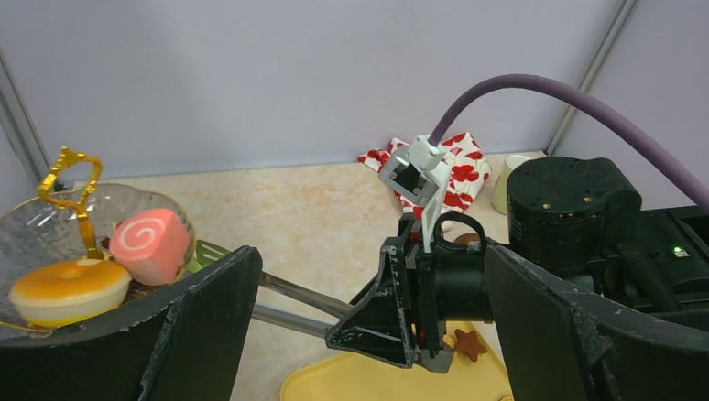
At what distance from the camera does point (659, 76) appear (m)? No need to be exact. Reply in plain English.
Point (659, 76) appears at a camera distance of 0.83 metres.
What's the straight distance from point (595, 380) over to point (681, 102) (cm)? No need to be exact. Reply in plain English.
The real-world distance between point (595, 380) and point (681, 102) is approximately 99 centimetres.
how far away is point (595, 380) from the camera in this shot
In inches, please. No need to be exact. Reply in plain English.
Seen from the camera, point (595, 380) lies at a depth of 3 inches.
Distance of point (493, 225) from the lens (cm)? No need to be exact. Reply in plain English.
Seen from the camera, point (493, 225) lies at a depth of 81 centimetres.
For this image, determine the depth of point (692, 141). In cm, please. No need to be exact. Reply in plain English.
From the lens, point (692, 141) is about 78 centimetres away.
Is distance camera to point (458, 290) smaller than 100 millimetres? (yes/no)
no
